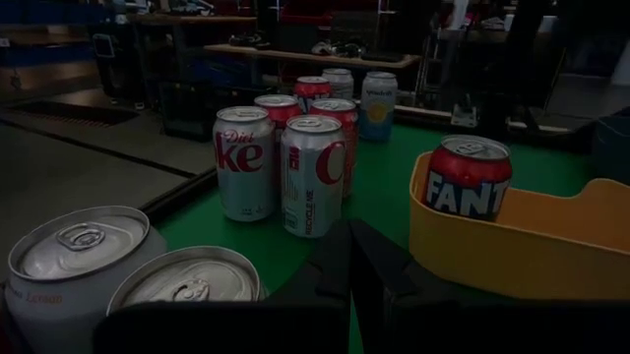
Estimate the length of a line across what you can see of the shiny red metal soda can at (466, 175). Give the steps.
Real size ≈ 6.5 cm
Opposite edges: (428, 167), (508, 185)
Apparent size = √((508 - 428)² + (185 - 167)²) = 82 px
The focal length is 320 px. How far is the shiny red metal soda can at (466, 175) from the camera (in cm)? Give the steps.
Distance = focal length · real size / apparent size = 320 · 6.5 / 82 = 25.4 cm
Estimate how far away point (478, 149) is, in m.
0.266
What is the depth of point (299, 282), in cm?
6.4
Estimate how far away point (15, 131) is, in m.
3.109
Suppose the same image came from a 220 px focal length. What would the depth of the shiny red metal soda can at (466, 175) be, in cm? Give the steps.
Distance = focal length · real size / apparent size = 220 · 6.5 / 82 = 17.4 cm
